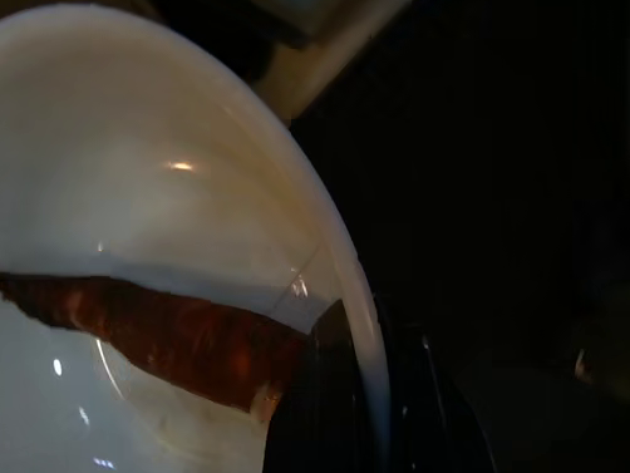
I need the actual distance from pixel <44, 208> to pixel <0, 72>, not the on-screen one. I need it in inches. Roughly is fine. Approximately 2 in.
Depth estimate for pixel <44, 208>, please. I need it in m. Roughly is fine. About 0.14 m from the camera.
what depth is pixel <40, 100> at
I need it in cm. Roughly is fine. Looks like 12 cm.
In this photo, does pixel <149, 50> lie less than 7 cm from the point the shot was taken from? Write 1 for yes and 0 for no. 0
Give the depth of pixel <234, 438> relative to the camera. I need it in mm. Estimated at 143 mm.
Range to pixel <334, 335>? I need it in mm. About 81 mm.
